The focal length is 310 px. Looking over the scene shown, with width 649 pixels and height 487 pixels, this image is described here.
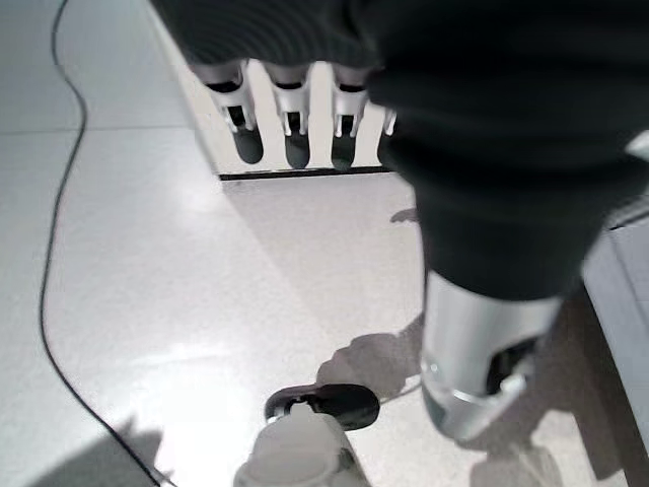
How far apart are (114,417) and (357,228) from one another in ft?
1.70

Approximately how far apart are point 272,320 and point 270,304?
2.8cm

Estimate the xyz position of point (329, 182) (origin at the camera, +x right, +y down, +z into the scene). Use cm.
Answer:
(1.8, -18.2, 65.1)

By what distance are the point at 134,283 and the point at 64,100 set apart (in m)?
0.48

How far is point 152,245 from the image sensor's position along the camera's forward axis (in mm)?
591

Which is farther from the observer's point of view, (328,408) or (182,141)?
(182,141)

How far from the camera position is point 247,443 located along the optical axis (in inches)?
19.00

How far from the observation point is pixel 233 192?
0.64m

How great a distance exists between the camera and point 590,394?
1.640ft

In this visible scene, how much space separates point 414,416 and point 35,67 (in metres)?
1.10

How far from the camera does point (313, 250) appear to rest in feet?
1.97

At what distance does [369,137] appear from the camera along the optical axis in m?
0.54

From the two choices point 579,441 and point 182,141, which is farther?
point 182,141

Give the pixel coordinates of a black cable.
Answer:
[49,254]

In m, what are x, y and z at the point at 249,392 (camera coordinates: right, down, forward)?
(-0.114, 0.200, 0.508)

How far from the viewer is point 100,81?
2.372 ft

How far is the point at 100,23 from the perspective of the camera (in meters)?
0.78
